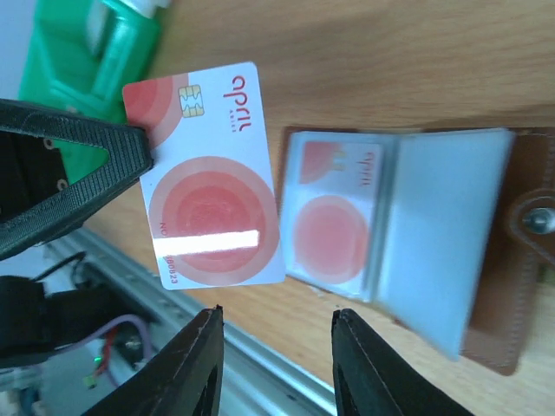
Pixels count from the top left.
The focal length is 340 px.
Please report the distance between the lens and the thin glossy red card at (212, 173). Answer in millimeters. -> 131
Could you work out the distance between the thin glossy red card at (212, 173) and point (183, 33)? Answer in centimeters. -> 27.3
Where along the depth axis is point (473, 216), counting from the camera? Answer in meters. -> 0.137
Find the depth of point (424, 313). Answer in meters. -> 0.155
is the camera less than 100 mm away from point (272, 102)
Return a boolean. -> false
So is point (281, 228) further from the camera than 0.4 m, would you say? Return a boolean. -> false
